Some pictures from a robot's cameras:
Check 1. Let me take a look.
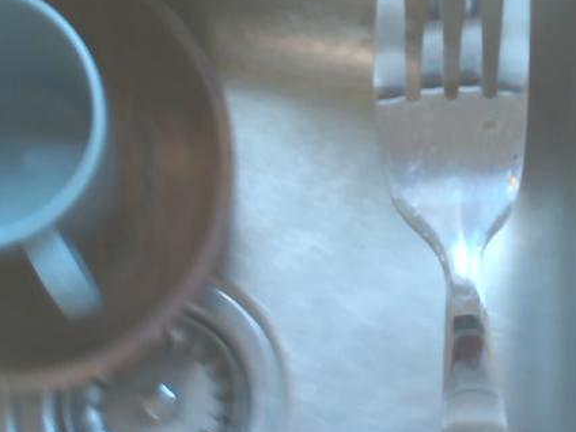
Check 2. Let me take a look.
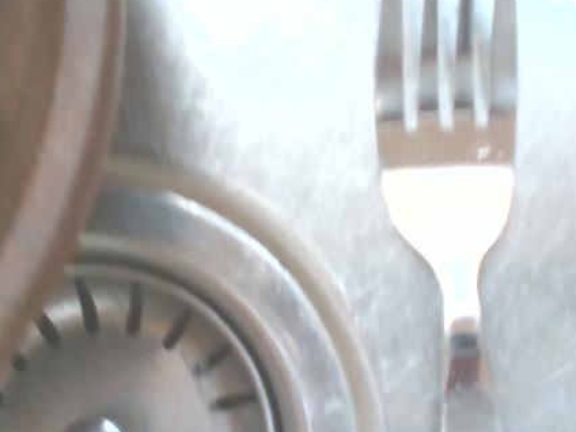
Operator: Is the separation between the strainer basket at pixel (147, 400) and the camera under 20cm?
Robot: yes
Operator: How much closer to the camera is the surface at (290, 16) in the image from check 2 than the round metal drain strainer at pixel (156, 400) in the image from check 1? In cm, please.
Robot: 18.8cm
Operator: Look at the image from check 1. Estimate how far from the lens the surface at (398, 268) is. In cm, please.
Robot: ~37.0cm
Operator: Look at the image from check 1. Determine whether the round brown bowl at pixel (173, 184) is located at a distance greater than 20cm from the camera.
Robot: yes
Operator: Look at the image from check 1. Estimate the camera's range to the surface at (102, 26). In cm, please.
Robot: ~35.5cm
